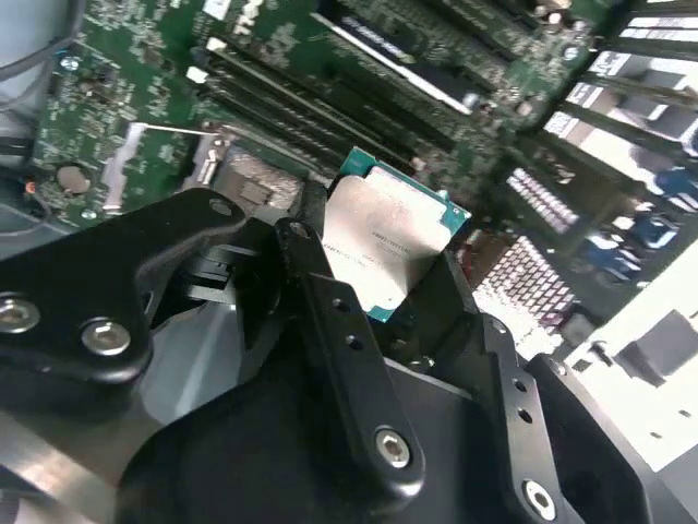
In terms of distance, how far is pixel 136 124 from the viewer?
23.0 centimetres

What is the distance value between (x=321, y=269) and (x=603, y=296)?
156 millimetres

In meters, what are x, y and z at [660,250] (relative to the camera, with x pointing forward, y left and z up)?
(0.180, -0.132, 0.004)

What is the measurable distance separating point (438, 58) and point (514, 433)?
0.246 metres

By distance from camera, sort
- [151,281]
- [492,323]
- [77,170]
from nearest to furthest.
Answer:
[151,281] → [492,323] → [77,170]

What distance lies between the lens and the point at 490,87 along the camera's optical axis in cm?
27.2

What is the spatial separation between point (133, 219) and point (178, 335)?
0.226 meters

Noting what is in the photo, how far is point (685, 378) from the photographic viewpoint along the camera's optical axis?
1.415ft

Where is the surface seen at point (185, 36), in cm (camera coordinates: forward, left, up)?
(25.8, 9.7, 13.5)

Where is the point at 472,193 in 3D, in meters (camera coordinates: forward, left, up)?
(0.312, -0.091, 0.048)

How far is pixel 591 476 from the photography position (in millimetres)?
91

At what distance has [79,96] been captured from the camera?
0.897 ft

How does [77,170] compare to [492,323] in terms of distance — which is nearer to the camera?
[492,323]

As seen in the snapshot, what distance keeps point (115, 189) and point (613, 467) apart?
260 millimetres

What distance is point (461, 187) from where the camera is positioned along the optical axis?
309 mm

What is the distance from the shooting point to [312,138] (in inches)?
11.29

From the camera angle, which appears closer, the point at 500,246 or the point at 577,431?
the point at 577,431

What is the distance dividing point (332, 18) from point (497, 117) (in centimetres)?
14.0

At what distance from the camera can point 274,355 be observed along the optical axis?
8.9 centimetres

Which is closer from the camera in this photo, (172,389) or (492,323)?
(492,323)

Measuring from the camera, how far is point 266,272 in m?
0.107

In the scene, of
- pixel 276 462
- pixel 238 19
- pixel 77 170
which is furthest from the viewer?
pixel 77 170
